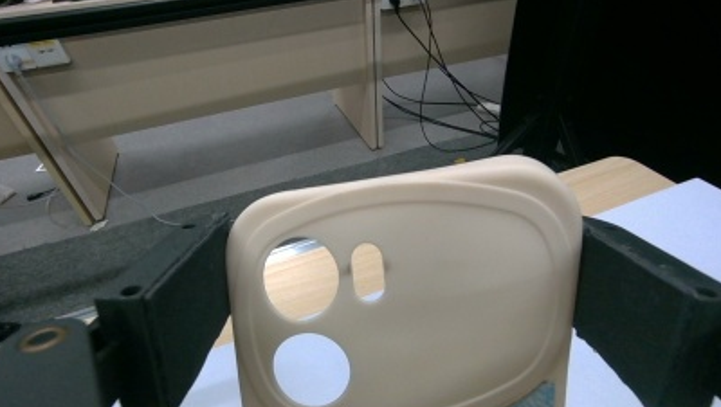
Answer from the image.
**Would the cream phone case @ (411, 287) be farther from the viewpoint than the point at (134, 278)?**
Yes.

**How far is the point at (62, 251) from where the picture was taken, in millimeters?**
1415 millimeters.

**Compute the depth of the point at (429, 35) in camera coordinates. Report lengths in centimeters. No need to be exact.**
142 centimeters.

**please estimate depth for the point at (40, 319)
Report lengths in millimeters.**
1193 millimeters.

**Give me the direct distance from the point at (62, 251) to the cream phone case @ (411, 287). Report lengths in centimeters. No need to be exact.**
173 centimeters.

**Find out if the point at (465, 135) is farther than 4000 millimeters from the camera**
No.

